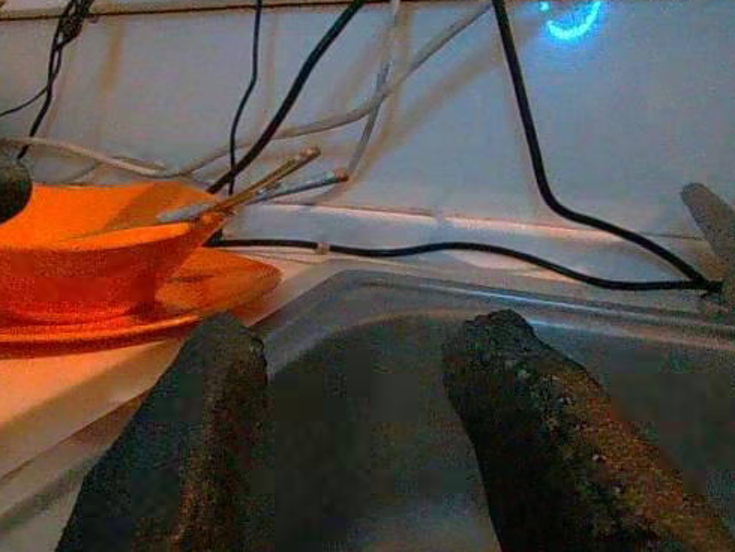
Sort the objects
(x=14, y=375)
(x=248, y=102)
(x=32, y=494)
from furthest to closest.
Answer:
(x=248, y=102), (x=14, y=375), (x=32, y=494)

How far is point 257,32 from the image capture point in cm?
47.7

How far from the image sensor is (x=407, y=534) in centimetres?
37.8

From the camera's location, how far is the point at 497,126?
0.439 metres

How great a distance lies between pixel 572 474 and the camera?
0.067m

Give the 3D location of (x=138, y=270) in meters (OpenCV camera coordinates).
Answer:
(-0.114, -0.002, 0.294)

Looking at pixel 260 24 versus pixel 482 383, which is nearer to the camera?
pixel 482 383

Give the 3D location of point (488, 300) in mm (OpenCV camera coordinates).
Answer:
(76, 16, 391)

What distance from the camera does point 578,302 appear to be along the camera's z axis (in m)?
0.388

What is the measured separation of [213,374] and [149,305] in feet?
0.875

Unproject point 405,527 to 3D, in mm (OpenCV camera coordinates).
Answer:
(24, 159, 379)

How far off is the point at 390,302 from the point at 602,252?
15.5 cm

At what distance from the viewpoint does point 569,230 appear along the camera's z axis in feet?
1.432

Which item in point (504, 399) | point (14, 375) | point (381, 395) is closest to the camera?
point (504, 399)

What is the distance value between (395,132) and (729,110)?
0.702 feet

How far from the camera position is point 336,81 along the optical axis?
1.522 ft

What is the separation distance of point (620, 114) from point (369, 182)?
0.181 metres

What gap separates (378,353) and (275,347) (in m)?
0.074

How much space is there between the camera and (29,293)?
278 mm

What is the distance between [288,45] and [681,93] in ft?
0.909

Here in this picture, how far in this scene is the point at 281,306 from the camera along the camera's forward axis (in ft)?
1.197

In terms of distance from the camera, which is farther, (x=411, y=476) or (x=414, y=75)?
(x=414, y=75)

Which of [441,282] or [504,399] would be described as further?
[441,282]
